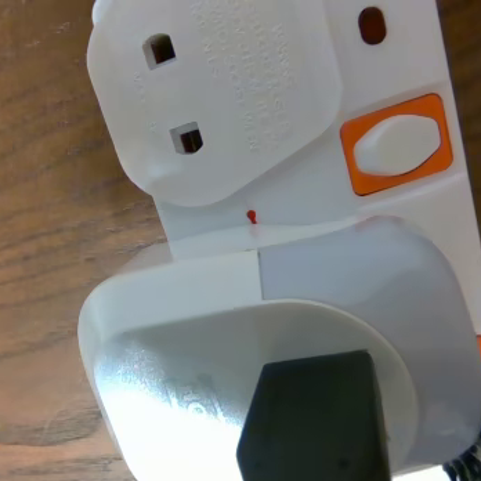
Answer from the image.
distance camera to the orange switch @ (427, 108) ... 8.9 centimeters
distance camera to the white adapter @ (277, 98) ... 8.8 centimeters
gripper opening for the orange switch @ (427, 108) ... 2.1 centimeters
